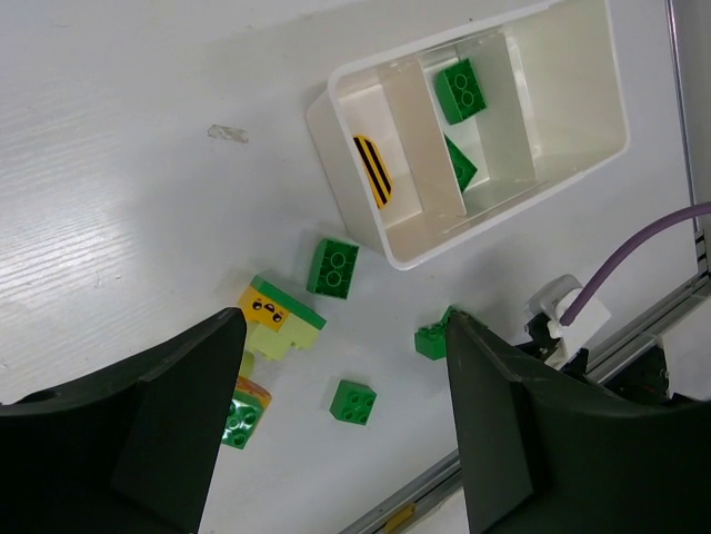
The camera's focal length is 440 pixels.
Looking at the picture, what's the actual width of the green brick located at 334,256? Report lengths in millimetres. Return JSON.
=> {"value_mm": 35}
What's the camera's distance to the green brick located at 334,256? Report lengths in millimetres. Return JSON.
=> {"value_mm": 371}
